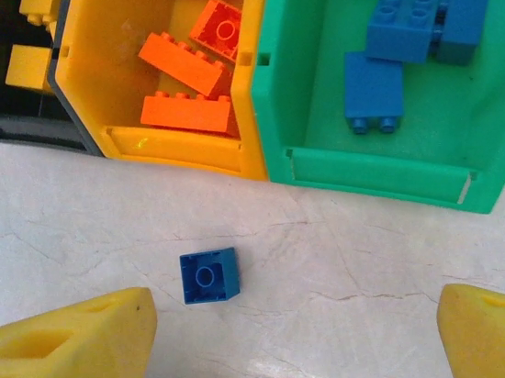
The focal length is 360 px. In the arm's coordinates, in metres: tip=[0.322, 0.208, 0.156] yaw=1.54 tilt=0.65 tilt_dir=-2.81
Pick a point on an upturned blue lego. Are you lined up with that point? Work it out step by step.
Upturned blue lego: pixel (210, 274)
Spot straight below the gripper: (353, 253)
Error right in the image ~ -0.094 m
Error up in the image ~ -0.014 m
Image right, in the arm's axes = (cos(yaw), sin(yaw)) = (cos(1.54), sin(1.54)) = (0.031, 1.000)
Image up, in the arm's axes = (-sin(yaw), cos(yaw)) = (-1.000, 0.031)
Move = error right * image right + error up * image up = -0.094 * (0.031, 1.000) + (-0.014) * (-1.000, 0.031) = (0.011, -0.094) m
Goal = tip + move = (0.322, 0.208) + (0.011, -0.094) = (0.333, 0.114) m
Length of the move = sqrt(0.011**2 + (-0.094)**2) = 0.095 m
Lined up (within 0.02 m)? 0.095 >= 0.02, so no
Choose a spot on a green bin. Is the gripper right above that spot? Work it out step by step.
Green bin: pixel (395, 177)
Spot straight below the gripper: (353, 253)
Error right in the image ~ 0.027 m
Error up in the image ~ 0.043 m
Image right, in the arm's axes = (cos(yaw), sin(yaw)) = (cos(1.54), sin(1.54)) = (0.031, 1.000)
Image up, in the arm's axes = (-sin(yaw), cos(yaw)) = (-1.000, 0.031)
Move = error right * image right + error up * image up = 0.027 * (0.031, 1.000) + 0.043 * (-1.000, 0.031) = (-0.042, 0.028) m
Goal = tip + move = (0.322, 0.208) + (-0.042, 0.028) = (0.280, 0.236) m
Length of the move = sqrt((-0.042)**2 + 0.028**2) = 0.050 m
Lined up (within 0.02 m)? 0.050 >= 0.02, so no
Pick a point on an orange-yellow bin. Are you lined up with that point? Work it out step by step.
Orange-yellow bin: pixel (157, 145)
Spot straight below the gripper: (353, 253)
Error right in the image ~ -0.114 m
Error up in the image ~ 0.069 m
Image right, in the arm's axes = (cos(yaw), sin(yaw)) = (cos(1.54), sin(1.54)) = (0.031, 1.000)
Image up, in the arm's axes = (-sin(yaw), cos(yaw)) = (-1.000, 0.031)
Move = error right * image right + error up * image up = -0.114 * (0.031, 1.000) + 0.069 * (-1.000, 0.031) = (-0.073, -0.112) m
Goal = tip + move = (0.322, 0.208) + (-0.073, -0.112) = (0.249, 0.096) m
Length of the move = sqrt((-0.073)**2 + (-0.112)**2) = 0.134 m
Lined up (within 0.02 m)? 0.134 >= 0.02, so no
